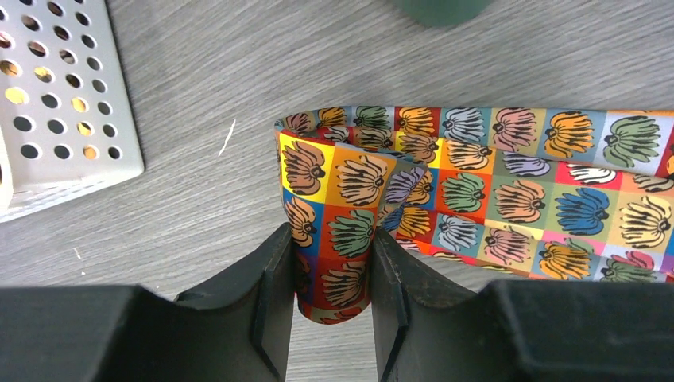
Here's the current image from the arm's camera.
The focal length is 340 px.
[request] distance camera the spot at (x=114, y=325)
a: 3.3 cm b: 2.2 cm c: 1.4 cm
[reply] a: 3.3 cm
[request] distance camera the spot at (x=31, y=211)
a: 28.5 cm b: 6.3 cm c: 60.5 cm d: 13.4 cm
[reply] a: 28.5 cm
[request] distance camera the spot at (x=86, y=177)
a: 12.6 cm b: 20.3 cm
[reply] b: 20.3 cm
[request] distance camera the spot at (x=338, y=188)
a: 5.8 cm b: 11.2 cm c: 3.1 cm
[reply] b: 11.2 cm
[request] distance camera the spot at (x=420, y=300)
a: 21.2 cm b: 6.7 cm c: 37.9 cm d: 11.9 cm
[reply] b: 6.7 cm
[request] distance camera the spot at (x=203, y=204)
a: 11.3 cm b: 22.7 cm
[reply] b: 22.7 cm
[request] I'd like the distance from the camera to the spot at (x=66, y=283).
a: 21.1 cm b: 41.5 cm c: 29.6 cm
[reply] c: 29.6 cm
